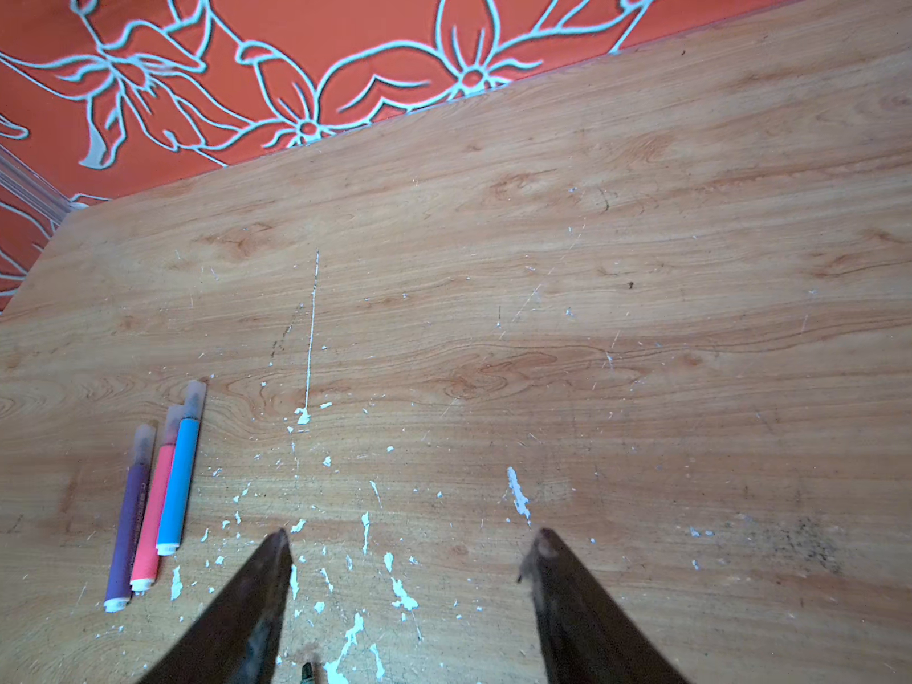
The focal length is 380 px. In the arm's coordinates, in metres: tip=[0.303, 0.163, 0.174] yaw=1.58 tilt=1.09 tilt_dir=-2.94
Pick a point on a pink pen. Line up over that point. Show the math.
Pink pen: pixel (144, 573)
Where the gripper would land: (503, 577)
Offset right in the image ≈ -0.258 m
Offset up in the image ≈ 0.007 m
Image right, in the arm's axes = (cos(yaw), sin(yaw)) = (cos(1.58), sin(1.58)) = (-0.009, 1.000)
Image up, in the arm's axes = (-sin(yaw), cos(yaw)) = (-1.000, -0.009)
Move = offset right * image right + offset up * image up = -0.258 * (-0.009, 1.000) + 0.007 * (-1.000, -0.009) = (-0.005, -0.258) m
Target = tip + move = (0.303, 0.163) + (-0.005, -0.258) = (0.298, -0.095) m
Length of the move = sqrt((-0.005)^2 + (-0.258)^2) = 0.258 m
Lined up to begin with (within 0.02 m)? 0.258 >= 0.02, so no
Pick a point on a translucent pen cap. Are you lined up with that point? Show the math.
Translucent pen cap: pixel (174, 416)
Where the gripper would land: (503, 577)
Offset right in the image ≈ -0.275 m
Offset up in the image ≈ 0.123 m
Image right, in the arm's axes = (cos(yaw), sin(yaw)) = (cos(1.58), sin(1.58)) = (-0.009, 1.000)
Image up, in the arm's axes = (-sin(yaw), cos(yaw)) = (-1.000, -0.009)
Move = offset right * image right + offset up * image up = -0.275 * (-0.009, 1.000) + 0.123 * (-1.000, -0.009) = (-0.121, -0.276) m
Target = tip + move = (0.303, 0.163) + (-0.121, -0.276) = (0.182, -0.113) m
Length of the move = sqrt((-0.121)^2 + (-0.276)^2) = 0.301 m
Lined up (within 0.02 m)? 0.301 >= 0.02, so no
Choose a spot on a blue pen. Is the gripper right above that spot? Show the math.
Blue pen: pixel (174, 509)
Where the gripper would land: (503, 577)
Offset right in the image ≈ -0.247 m
Offset up in the image ≈ 0.048 m
Image right, in the arm's axes = (cos(yaw), sin(yaw)) = (cos(1.58), sin(1.58)) = (-0.009, 1.000)
Image up, in the arm's axes = (-sin(yaw), cos(yaw)) = (-1.000, -0.009)
Move = offset right * image right + offset up * image up = -0.247 * (-0.009, 1.000) + 0.048 * (-1.000, -0.009) = (-0.046, -0.247) m
Target = tip + move = (0.303, 0.163) + (-0.046, -0.247) = (0.257, -0.084) m
Length of the move = sqrt((-0.046)^2 + (-0.247)^2) = 0.251 m
Lined up (within 0.02 m)? 0.251 >= 0.02, so no
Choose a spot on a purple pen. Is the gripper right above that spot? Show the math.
Purple pen: pixel (117, 597)
Where the gripper would land: (503, 577)
Offset right in the image ≈ -0.280 m
Offset up in the image ≈ -0.005 m
Image right, in the arm's axes = (cos(yaw), sin(yaw)) = (cos(1.58), sin(1.58)) = (-0.009, 1.000)
Image up, in the arm's axes = (-sin(yaw), cos(yaw)) = (-1.000, -0.009)
Move = offset right * image right + offset up * image up = -0.280 * (-0.009, 1.000) + (-0.005) * (-1.000, -0.009) = (0.008, -0.280) m
Target = tip + move = (0.303, 0.163) + (0.008, -0.280) = (0.311, -0.117) m
Length of the move = sqrt(0.008^2 + (-0.280)^2) = 0.280 m
Lined up (within 0.02 m)? 0.280 >= 0.02, so no
